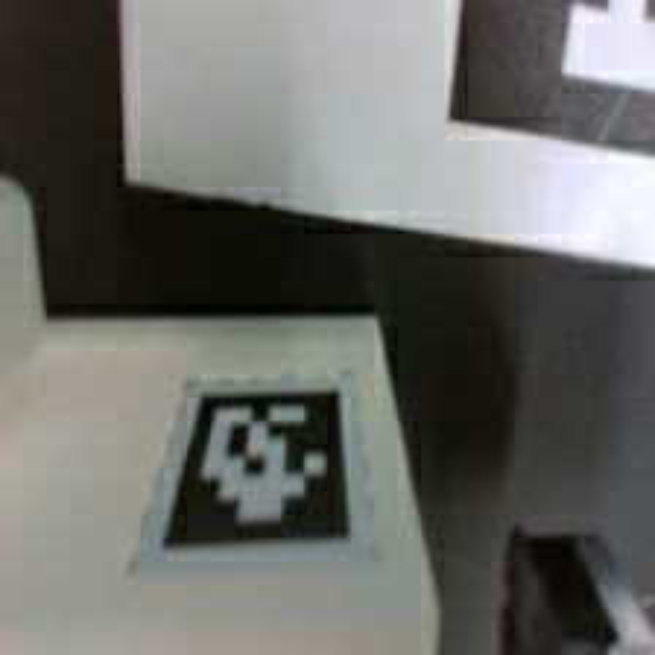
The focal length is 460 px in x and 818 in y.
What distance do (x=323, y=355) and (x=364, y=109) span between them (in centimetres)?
2.4

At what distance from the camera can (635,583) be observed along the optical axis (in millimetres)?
100

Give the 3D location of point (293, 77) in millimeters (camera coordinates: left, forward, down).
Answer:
(6, 76, -23)

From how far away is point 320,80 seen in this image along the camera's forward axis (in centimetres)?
7.6

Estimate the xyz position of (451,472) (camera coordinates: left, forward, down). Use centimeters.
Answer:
(-2.4, 9.3, 1.7)

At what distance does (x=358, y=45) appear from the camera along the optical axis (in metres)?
0.07

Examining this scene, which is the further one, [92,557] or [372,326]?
[372,326]

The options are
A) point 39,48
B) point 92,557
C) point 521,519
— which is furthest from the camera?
point 521,519

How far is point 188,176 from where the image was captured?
79 millimetres

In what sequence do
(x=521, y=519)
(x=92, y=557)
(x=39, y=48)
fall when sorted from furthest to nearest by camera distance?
(x=521, y=519)
(x=39, y=48)
(x=92, y=557)

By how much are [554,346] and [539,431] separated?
0.01 meters

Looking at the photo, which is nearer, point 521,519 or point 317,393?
point 317,393

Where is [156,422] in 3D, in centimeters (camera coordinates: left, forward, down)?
(2.4, 6.3, 0.8)

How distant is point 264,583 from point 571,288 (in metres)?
0.07

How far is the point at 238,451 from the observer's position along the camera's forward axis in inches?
2.34

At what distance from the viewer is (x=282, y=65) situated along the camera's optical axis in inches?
2.98

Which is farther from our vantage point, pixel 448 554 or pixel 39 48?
pixel 448 554

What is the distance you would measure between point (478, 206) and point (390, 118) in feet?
0.06

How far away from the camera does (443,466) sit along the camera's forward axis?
92 mm

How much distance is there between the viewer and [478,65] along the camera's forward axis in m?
0.08

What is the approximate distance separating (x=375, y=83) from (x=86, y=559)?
0.06 meters

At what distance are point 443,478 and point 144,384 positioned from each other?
5.7 centimetres

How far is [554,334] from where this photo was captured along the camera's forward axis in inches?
3.44
